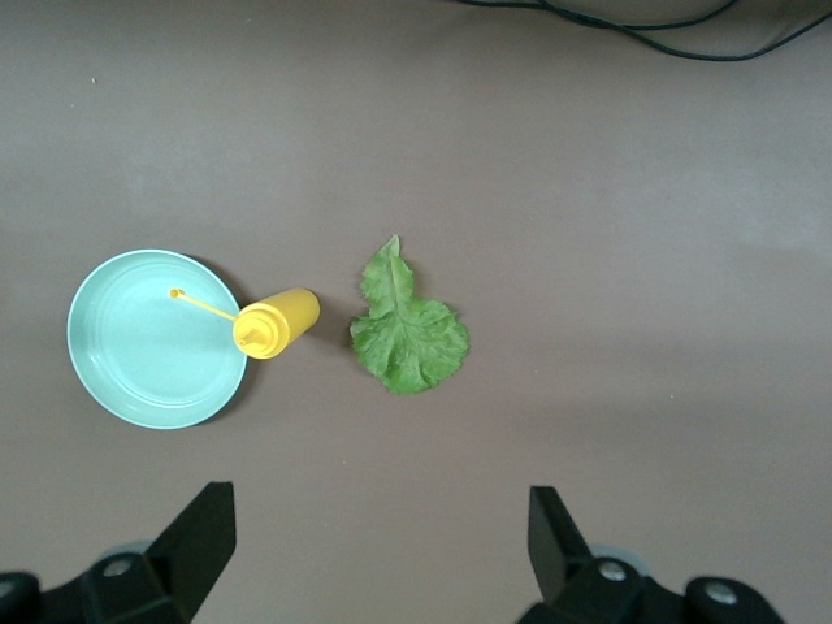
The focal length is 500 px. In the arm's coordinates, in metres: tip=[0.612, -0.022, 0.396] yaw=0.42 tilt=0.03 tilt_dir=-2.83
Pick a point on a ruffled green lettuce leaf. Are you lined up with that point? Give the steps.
Ruffled green lettuce leaf: at (410, 332)
Going straight down, the gripper lands at: (416, 328)
Offset right in the picture ≈ -0.006 m
Offset up in the picture ≈ -0.004 m
Picture right, in the arm's axes = (cos(yaw), sin(yaw)) = (cos(0.42), sin(0.42)) = (0.913, 0.408)
Picture up, in the arm's axes = (-sin(yaw), cos(yaw)) = (-0.408, 0.913)
Move = offset right · picture right + offset up · picture up = -0.006 · (0.913, 0.408) + (-0.004) · (-0.408, 0.913) = (-0.004, -0.006) m
Goal = tip + move = (0.612, -0.022) + (-0.004, -0.006) = (0.608, -0.028) m
Distance to move = √((-0.004)² + (-0.006)²) = 0.007 m
Lined up (within 0.02 m)? 0.007 < 0.02, so yes
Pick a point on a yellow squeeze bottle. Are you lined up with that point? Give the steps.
Yellow squeeze bottle: at (276, 323)
Going straight down, the gripper lands at: (416, 328)
Offset right in the picture ≈ -0.111 m
Offset up in the picture ≈ 0.026 m
Picture right, in the arm's axes = (cos(yaw), sin(yaw)) = (cos(0.42), sin(0.42)) = (0.913, 0.408)
Picture up, in the arm's axes = (-sin(yaw), cos(yaw)) = (-0.408, 0.913)
Move = offset right · picture right + offset up · picture up = -0.111 · (0.913, 0.408) + 0.026 · (-0.408, 0.913) = (-0.112, -0.022) m
Goal = tip + move = (0.612, -0.022) + (-0.112, -0.022) = (0.500, -0.044) m
Distance to move = √((-0.112)² + (-0.022)²) = 0.114 m
Lined up (within 0.02 m)? 0.114 ≥ 0.02, so no
